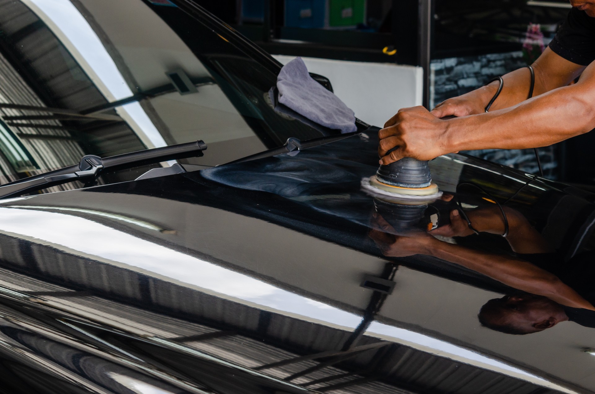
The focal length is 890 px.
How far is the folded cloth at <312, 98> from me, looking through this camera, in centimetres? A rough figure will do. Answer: 218
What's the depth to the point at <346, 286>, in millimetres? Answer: 1478
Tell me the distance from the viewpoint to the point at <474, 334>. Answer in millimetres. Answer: 1405
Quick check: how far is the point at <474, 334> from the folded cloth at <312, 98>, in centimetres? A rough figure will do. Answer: 93
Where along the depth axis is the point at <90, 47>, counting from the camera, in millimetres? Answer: 1905
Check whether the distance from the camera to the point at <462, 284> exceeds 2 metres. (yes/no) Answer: No
